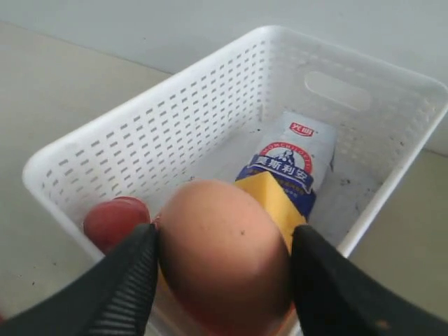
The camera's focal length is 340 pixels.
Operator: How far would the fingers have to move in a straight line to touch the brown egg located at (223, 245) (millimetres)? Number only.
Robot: 22
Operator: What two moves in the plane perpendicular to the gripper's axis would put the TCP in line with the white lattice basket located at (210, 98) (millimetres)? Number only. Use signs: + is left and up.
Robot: (7, 21)
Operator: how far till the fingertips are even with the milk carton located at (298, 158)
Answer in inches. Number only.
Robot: 4.3
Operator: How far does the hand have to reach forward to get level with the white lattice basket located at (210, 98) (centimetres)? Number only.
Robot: 15.4
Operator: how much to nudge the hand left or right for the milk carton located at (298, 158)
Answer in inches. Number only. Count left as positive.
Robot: -2.0
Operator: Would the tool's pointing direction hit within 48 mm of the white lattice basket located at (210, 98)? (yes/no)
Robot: yes
